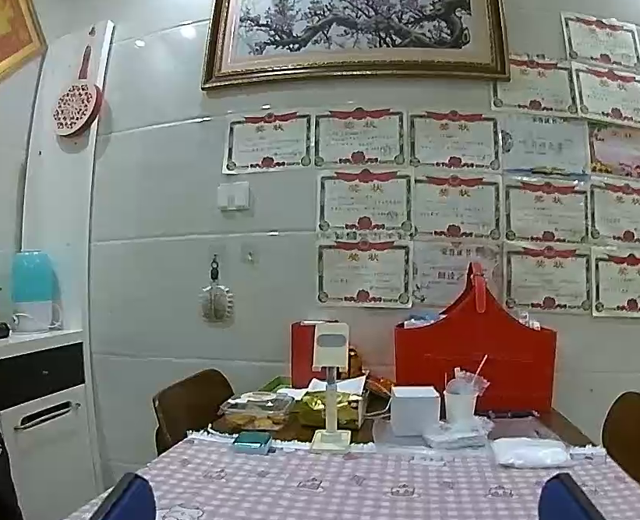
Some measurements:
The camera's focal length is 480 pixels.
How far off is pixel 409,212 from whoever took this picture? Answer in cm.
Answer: about 137.3cm
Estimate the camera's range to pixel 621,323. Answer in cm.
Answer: about 122.3cm
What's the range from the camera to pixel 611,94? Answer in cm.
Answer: about 126.9cm
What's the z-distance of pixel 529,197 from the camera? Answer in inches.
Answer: about 51.4in
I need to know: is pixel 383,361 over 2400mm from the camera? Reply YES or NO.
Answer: NO
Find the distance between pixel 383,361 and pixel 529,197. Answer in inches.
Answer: about 25.4in
